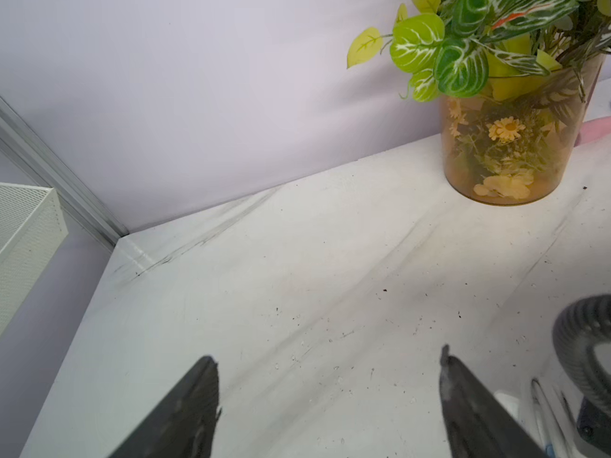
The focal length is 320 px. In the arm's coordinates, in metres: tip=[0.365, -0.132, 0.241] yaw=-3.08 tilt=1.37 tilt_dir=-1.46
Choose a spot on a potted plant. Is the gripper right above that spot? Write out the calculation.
Potted plant: pixel (513, 33)
Spot straight below the gripper: below the picture
Offset right in the picture ≈ 0.126 m
Offset up in the picture ≈ 0.178 m
Picture right, in the arm's axes = (cos(yaw), sin(yaw)) = (cos(-3.08), sin(-3.08)) = (-0.998, -0.062)
Picture up, in the arm's axes = (-sin(yaw), cos(yaw)) = (0.062, -0.998)
Move = offset right × picture right + offset up × picture up = 0.126 × (-0.998, -0.062) + 0.178 × (0.062, -0.998) = (-0.115, -0.185) m
New position = tip + move = (0.365, -0.132) + (-0.115, -0.185) = (0.250, -0.317) m
Distance to move = √((-0.115)² + (-0.185)²) = 0.218 m
Lined up (within 0.02 m)? 0.218 ≥ 0.02, so no
